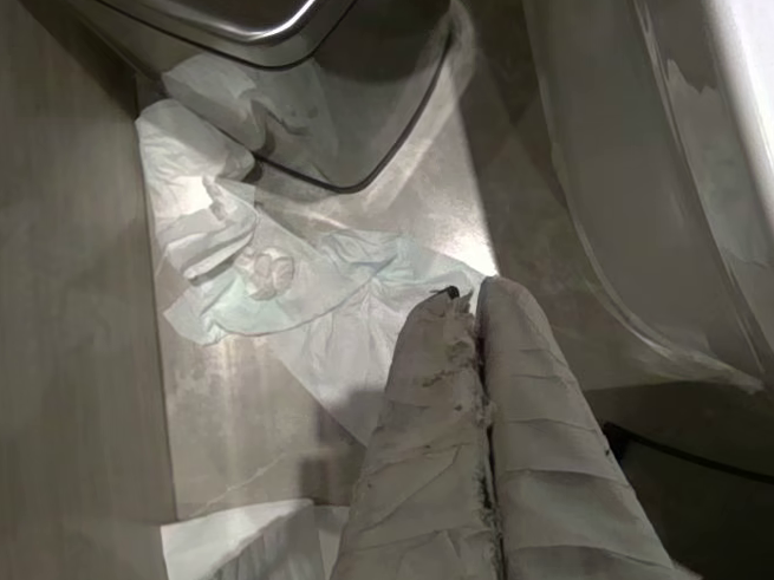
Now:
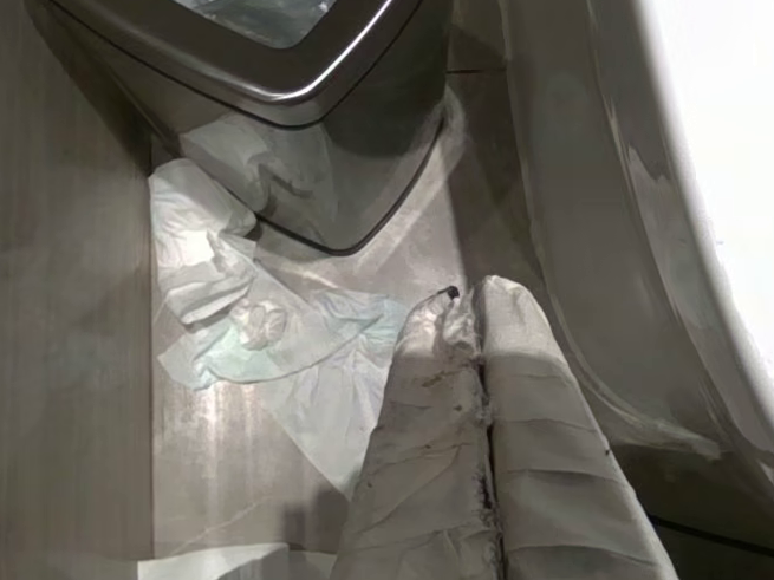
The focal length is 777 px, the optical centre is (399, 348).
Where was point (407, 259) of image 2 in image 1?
[419, 192]
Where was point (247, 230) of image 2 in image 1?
[245, 173]
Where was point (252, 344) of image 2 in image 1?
[260, 294]
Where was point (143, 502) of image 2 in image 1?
[161, 465]
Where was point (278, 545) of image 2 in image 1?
[302, 501]
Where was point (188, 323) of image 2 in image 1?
[191, 277]
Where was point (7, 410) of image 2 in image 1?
[0, 395]
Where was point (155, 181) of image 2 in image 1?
[142, 124]
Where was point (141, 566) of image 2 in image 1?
[164, 530]
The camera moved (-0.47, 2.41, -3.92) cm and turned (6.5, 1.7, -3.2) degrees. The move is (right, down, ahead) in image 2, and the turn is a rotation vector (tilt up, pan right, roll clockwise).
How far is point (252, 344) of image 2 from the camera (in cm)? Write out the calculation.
In image 1: (260, 294)
Lens distortion: small
Without the rotation = (260, 294) rotated by (-6.5, -1.7, 3.2) degrees = (237, 374)
Disparity in y = 374 - 344 = 30 px
Pixels from centre = 374 - 348 = 26 px
Depth = (focal length * move down - pixels from centre * move ahead) / disparity = (777 * 2.41 - 26 * (-3.92)) / 30 = (1872.57 - (-101.92)) / 30 = 1974.49 / 30 = 65.8 cm
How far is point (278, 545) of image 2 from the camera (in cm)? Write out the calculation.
In image 1: (302, 501)
Lens distortion: small
Without the rotation = (302, 501) rotated by (-6.5, -1.7, 3.2) degrees = (264, 589)
Disparity in y = 589 - 545 = 44 px
Pixels from centre = 589 - 348 = 241 px
Depth = (focal length * move down - pixels from centre * move ahead) / disparity = (777 * 2.41 - 241 * (-3.92)) / 44 = (1872.57 - (-944.72)) / 44 = 2817.29 / 44 = 64.0 cm
